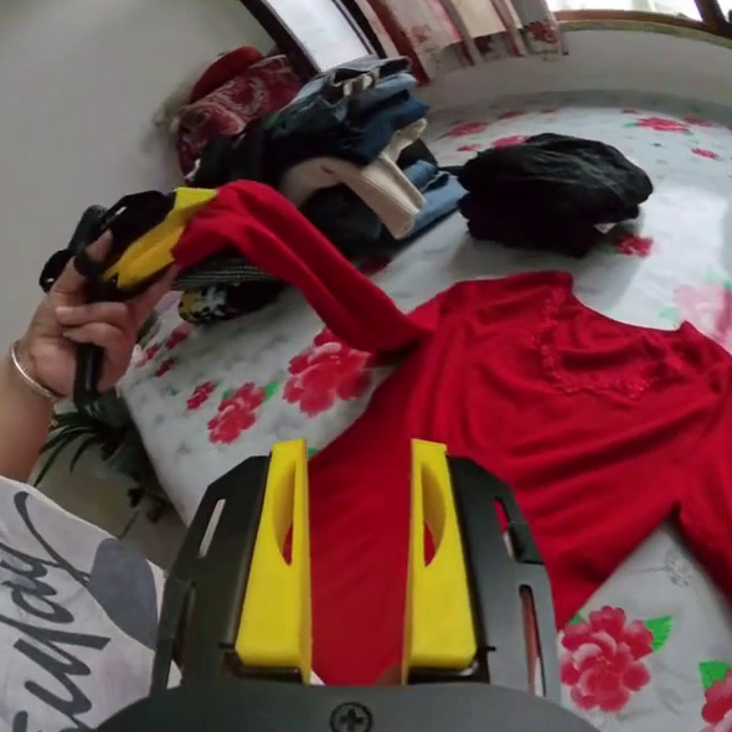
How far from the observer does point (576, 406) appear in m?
0.306

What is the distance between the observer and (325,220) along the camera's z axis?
69.7cm

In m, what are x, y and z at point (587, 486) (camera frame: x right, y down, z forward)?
(0.189, 0.090, 0.250)

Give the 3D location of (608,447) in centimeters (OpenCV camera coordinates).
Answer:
(21.3, 5.8, 26.0)

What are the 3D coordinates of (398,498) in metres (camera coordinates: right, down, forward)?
(0.033, 0.124, 0.315)

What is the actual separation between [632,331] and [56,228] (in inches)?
74.15

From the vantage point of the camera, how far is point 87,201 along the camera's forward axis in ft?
3.926

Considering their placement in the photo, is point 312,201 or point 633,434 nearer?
point 633,434

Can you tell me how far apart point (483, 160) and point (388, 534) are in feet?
1.762

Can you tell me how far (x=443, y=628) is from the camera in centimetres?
5.3

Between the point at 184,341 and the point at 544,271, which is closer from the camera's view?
the point at 544,271

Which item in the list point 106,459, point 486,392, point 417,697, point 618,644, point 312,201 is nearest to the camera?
point 417,697

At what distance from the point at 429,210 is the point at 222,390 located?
53.6cm

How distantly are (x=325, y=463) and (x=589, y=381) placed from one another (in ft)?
0.973

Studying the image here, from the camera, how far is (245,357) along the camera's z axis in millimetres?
677

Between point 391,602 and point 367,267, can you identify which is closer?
point 391,602

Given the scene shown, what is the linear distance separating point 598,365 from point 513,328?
0.372 feet

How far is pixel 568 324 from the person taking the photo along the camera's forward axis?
0.381 metres

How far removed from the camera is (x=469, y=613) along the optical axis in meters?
0.056

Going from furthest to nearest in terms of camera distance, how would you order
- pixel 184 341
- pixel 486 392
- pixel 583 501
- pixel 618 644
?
pixel 184 341, pixel 486 392, pixel 583 501, pixel 618 644

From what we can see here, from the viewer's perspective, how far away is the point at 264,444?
468 millimetres

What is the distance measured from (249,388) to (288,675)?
57.5 cm

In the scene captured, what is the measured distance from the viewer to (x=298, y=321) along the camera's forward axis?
67.3 cm
